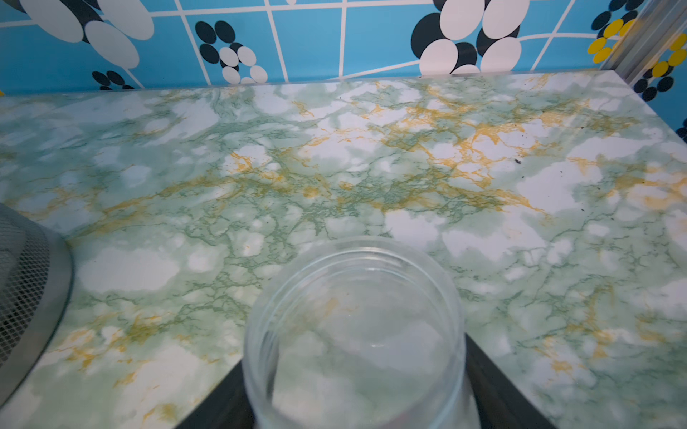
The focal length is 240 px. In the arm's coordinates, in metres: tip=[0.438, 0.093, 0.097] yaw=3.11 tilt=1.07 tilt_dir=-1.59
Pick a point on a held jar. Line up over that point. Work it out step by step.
Held jar: pixel (354, 334)
Going straight down, the gripper lands at: (359, 364)
Error right in the image: about -0.005 m
Error up in the image: about 0.017 m
Image right, in the arm's axes = (cos(yaw), sin(yaw)) = (cos(3.11), sin(3.11)) = (-1.000, 0.032)
Image up, in the arm's axes = (-sin(yaw), cos(yaw)) = (-0.032, -1.000)
Move = error right * image right + error up * image up = -0.005 * (-1.000, 0.032) + 0.017 * (-0.032, -1.000) = (0.004, -0.017) m
Target = tip + move = (0.438, 0.093) + (0.004, -0.017) = (0.442, 0.076) m
Distance to move = sqrt(0.004^2 + (-0.017)^2) = 0.017 m
Lined up before the move (within 0.02 m)? 0.017 < 0.02, so yes
